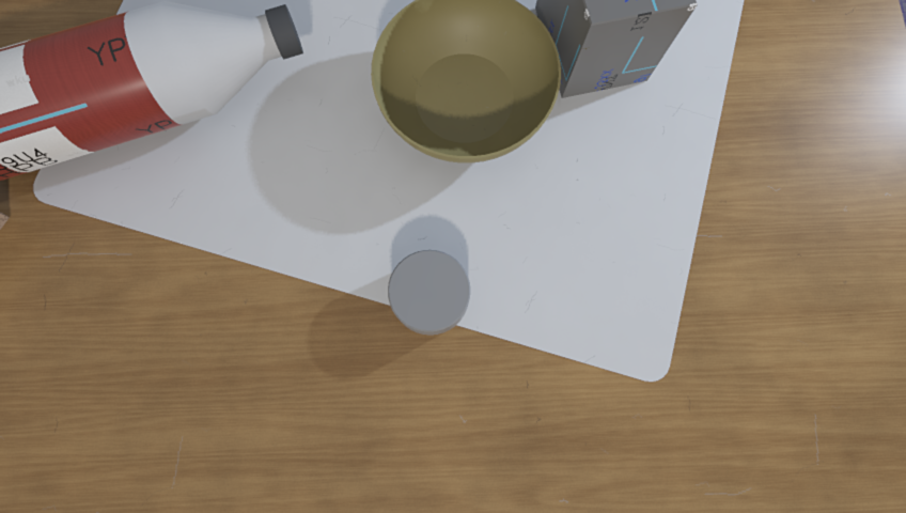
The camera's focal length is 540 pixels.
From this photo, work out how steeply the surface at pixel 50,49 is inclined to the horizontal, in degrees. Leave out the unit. 10
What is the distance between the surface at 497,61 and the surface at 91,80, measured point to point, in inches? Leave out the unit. 10
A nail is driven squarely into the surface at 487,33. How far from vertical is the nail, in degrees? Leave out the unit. 42
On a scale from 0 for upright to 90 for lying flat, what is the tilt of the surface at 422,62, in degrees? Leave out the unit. 56
